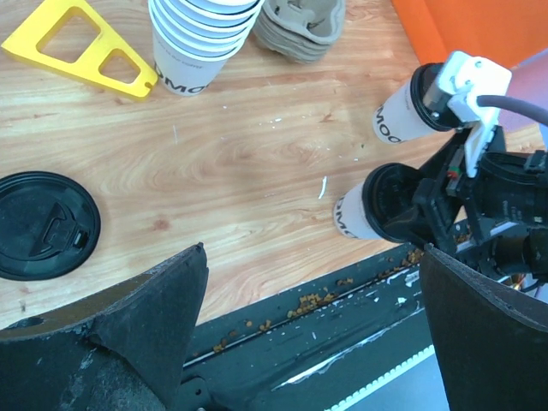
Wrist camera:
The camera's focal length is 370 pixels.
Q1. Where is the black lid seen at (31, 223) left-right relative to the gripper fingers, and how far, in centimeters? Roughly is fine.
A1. 24 centimeters to the left or so.

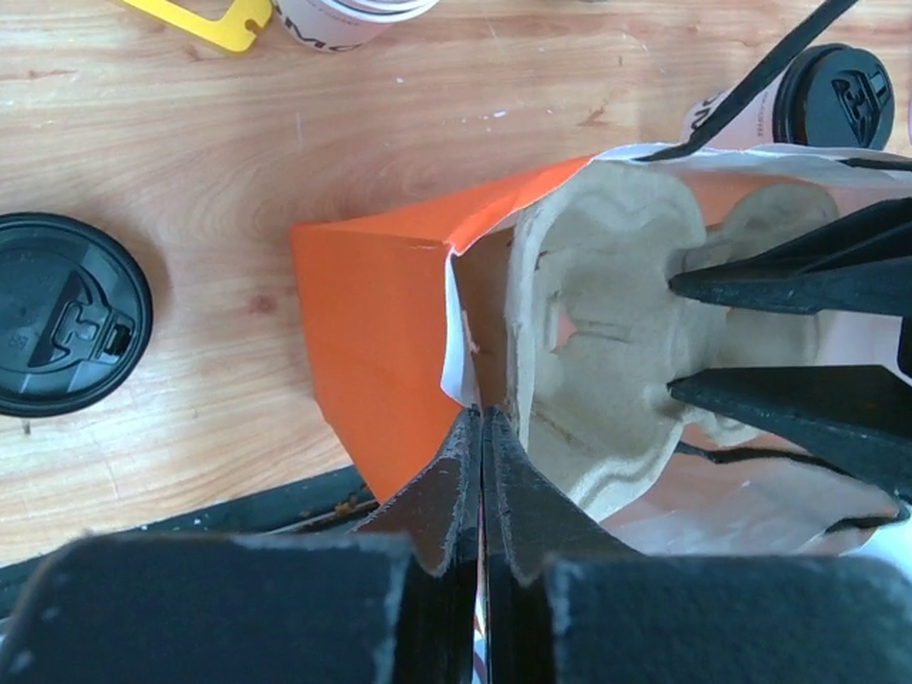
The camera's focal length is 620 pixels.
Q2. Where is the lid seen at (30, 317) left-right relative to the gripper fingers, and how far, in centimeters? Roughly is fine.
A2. 21 centimeters to the left or so.

